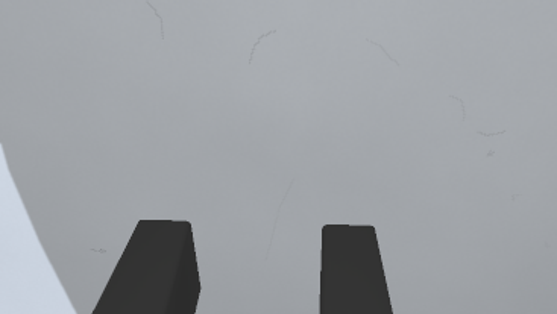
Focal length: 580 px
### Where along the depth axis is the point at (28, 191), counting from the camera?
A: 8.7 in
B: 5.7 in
B

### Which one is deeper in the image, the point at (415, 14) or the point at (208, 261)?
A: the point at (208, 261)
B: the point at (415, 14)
A

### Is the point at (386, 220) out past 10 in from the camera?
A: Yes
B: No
B

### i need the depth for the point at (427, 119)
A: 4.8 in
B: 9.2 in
A

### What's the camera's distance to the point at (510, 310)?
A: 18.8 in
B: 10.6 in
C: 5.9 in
C

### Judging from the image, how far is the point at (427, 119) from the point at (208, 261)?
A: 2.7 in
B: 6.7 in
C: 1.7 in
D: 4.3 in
A

